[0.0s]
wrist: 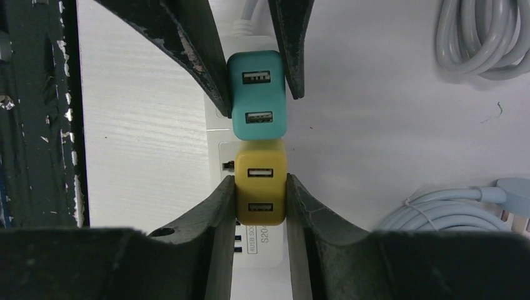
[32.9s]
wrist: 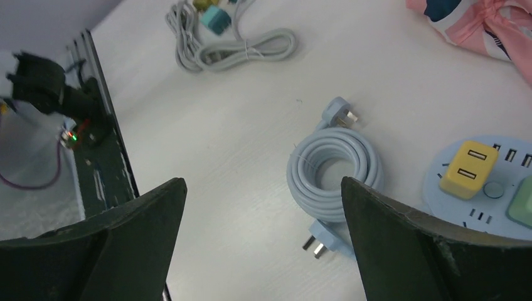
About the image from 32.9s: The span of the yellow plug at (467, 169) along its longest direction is 49 mm.
